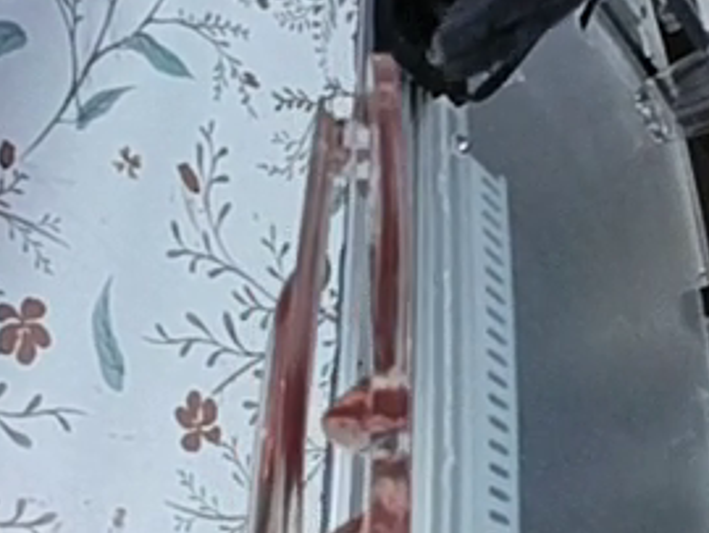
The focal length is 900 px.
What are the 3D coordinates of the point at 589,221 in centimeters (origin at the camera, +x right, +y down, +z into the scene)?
(15.6, -2.8, 58.1)

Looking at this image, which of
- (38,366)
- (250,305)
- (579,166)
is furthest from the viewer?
(579,166)

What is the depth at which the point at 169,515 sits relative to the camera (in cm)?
23.9

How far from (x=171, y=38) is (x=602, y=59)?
1.758ft

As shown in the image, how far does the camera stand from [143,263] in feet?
0.850

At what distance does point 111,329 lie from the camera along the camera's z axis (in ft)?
0.795

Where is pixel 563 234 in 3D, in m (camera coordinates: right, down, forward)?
(0.127, -0.018, 0.535)

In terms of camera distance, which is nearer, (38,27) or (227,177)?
(38,27)

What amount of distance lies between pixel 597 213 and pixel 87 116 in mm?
426

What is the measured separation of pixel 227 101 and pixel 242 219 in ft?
0.148

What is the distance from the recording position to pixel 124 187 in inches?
10.28

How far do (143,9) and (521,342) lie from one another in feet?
0.828

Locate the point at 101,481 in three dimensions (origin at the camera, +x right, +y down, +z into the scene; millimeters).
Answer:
(-65, 57, 224)

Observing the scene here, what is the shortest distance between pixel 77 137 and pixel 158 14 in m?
0.068

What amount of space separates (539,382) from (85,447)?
27.7 centimetres

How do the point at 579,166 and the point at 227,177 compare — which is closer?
the point at 227,177

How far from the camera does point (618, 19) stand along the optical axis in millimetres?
852

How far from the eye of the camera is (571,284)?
51.8 cm

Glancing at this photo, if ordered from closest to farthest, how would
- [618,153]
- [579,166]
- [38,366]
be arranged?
[38,366] → [579,166] → [618,153]

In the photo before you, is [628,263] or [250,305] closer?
[250,305]

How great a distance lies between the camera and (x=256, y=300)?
0.294 m

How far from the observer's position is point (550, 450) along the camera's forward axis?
43.5 centimetres

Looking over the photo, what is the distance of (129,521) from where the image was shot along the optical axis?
228 mm
